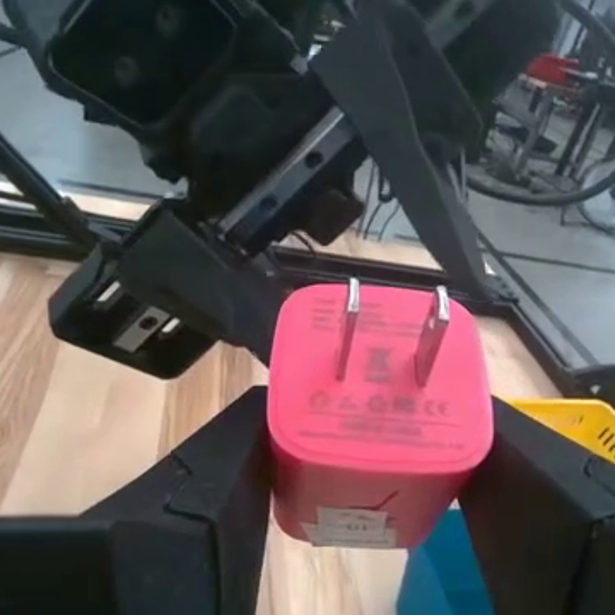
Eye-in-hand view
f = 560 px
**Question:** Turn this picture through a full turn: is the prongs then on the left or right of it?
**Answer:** right

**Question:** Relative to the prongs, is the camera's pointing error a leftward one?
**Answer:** yes

